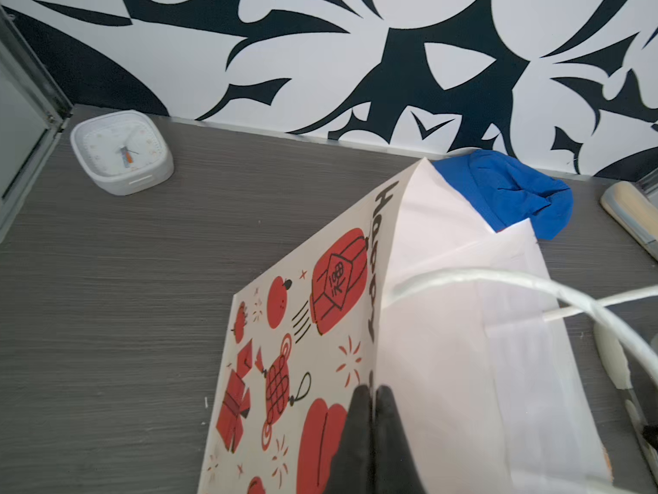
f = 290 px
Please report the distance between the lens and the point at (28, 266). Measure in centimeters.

37.6

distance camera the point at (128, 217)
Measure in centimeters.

41.3

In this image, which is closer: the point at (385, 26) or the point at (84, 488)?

point at (84, 488)

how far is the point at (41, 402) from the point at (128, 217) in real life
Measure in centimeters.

19.8

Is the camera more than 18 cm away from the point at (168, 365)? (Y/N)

Y

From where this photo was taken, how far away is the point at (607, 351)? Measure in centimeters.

37.7

